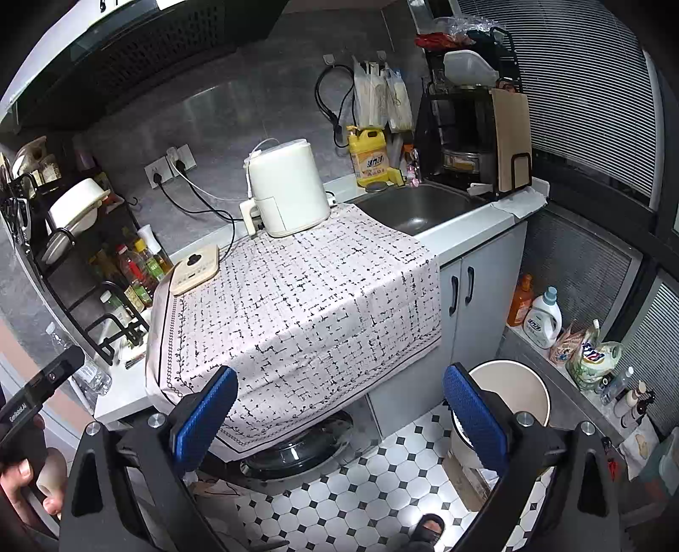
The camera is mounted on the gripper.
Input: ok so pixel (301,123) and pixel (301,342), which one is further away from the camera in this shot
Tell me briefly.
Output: Pixel (301,123) is deeper.
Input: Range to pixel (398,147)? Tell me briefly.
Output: The depth is 90.2 cm.
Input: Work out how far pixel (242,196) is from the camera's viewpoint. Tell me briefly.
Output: About 82.5 cm.
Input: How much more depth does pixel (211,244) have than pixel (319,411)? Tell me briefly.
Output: Just about 23.3 cm.
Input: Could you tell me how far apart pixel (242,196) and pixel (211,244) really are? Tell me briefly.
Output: About 19.6 cm apart.
